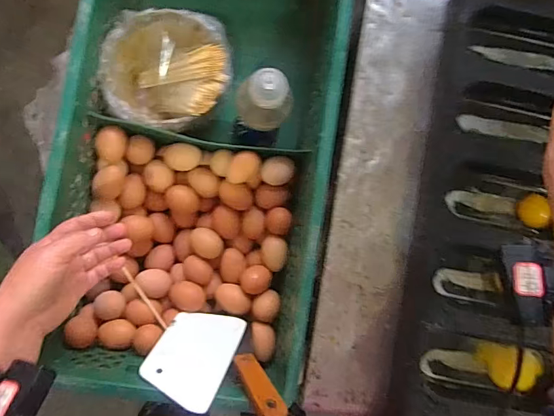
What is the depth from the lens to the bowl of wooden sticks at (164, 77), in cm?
58.6
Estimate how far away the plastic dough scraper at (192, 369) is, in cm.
51.7
